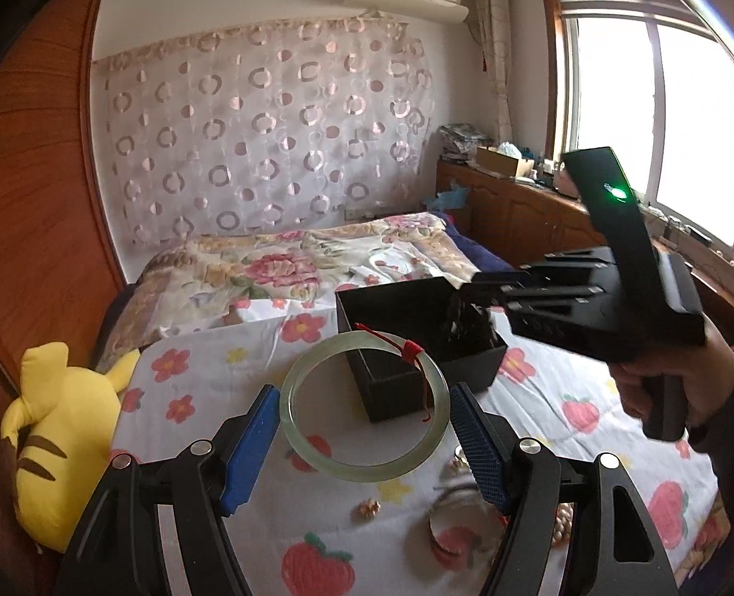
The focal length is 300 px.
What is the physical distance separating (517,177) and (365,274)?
47.95 inches

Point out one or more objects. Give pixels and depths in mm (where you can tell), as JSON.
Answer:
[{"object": "metal bangle", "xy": [456, 524]}, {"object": "pale green bangle", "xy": [364, 408]}, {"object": "red cord", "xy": [414, 351]}, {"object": "green light", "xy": [616, 192]}, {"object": "flower-and-strawberry cloth", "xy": [212, 384], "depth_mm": 267}, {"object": "beads", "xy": [562, 525], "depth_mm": 130}]

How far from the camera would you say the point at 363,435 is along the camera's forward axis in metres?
0.228

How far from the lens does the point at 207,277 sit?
3.161 ft

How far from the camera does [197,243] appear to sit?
1.168m

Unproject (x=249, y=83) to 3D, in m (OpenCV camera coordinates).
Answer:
(-0.727, -1.356, 1.388)

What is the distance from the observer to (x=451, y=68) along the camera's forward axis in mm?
1696

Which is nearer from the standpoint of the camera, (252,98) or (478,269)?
(478,269)

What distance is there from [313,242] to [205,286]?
1.632ft

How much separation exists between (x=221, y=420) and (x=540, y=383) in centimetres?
32.0

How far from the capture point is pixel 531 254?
148.1 cm

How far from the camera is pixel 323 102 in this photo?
1620 mm

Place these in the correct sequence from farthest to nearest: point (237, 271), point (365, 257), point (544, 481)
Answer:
point (365, 257), point (237, 271), point (544, 481)

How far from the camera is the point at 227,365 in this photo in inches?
11.45

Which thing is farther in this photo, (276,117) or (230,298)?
(276,117)

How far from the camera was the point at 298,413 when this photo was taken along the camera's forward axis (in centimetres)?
24.6

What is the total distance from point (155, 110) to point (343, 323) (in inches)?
79.48

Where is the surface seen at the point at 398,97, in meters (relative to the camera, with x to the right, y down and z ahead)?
(0.222, -1.409, 1.722)
